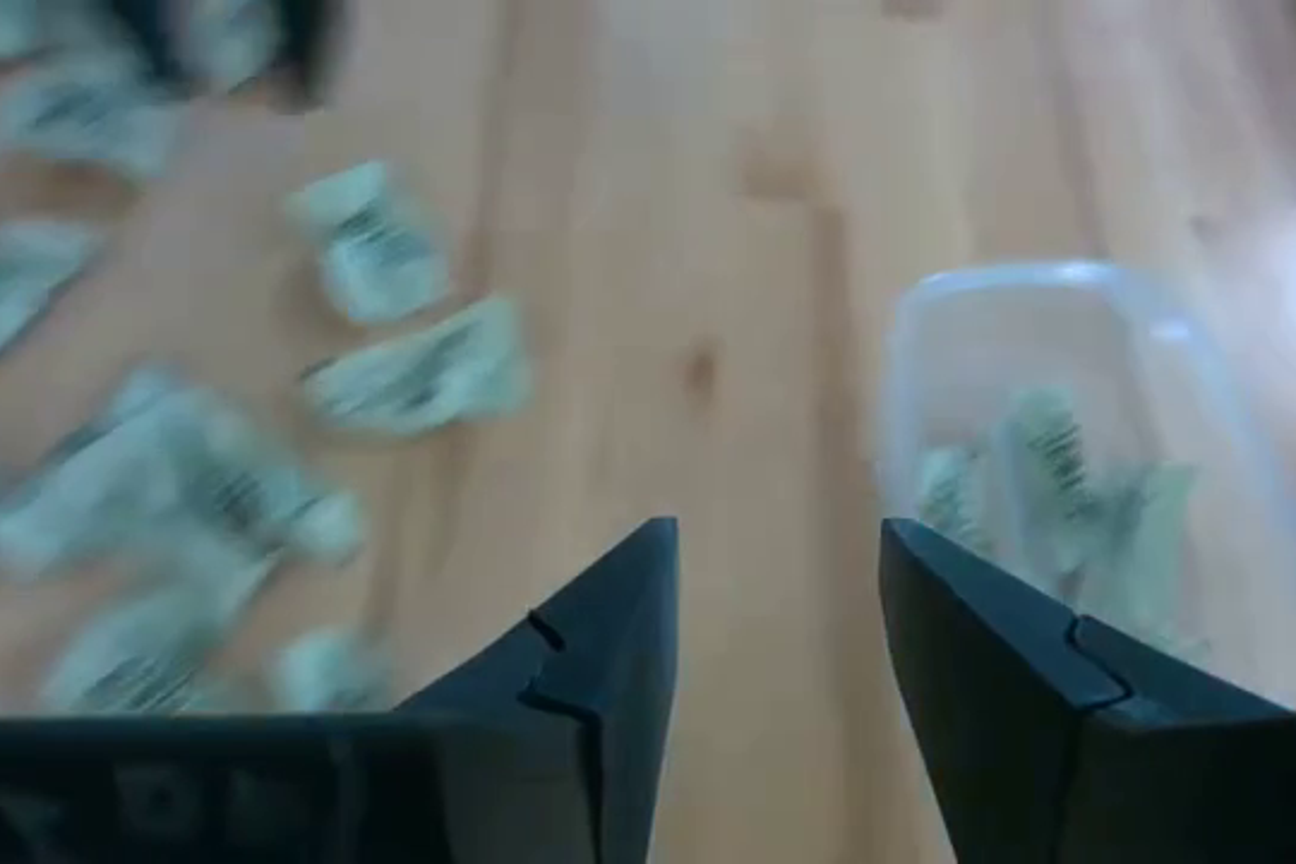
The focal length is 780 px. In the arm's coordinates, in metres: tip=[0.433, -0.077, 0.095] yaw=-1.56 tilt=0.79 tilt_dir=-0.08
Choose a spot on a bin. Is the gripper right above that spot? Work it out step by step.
Bin: pixel (1088, 481)
Spot straight below the gripper: (724, 666)
Error right in the picture ≈ 0.103 m
Error up in the picture ≈ 0.050 m
Picture right, in the arm's axes = (cos(yaw), sin(yaw)) = (cos(-1.56), sin(-1.56)) = (0.011, -1.000)
Picture up, in the arm's axes = (-sin(yaw), cos(yaw)) = (1.000, 0.011)
Move = error right × picture right + error up × picture up = 0.103 × (0.011, -1.000) + 0.050 × (1.000, 0.011) = (0.051, -0.102) m
Target = tip + move = (0.433, -0.077) + (0.051, -0.102) = (0.484, -0.179) m
Length of the move = √(0.051² + (-0.102)²) = 0.114 m
Lined up (within 0.02 m)? 0.114 ≥ 0.02, so no
